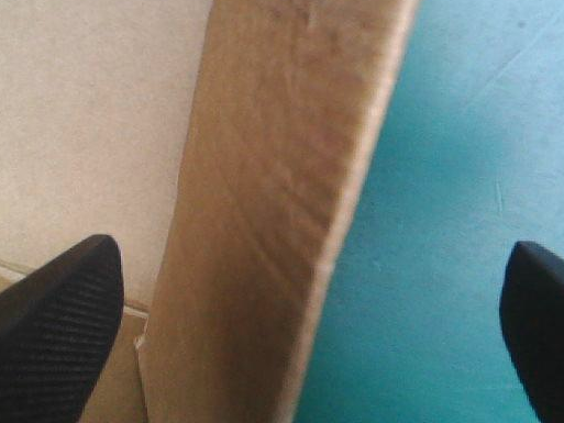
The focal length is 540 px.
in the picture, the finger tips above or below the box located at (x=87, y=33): Below
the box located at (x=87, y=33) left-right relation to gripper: Left
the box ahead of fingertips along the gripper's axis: 3.3in
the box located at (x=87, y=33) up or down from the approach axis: Up
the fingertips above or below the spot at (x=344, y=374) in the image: Above
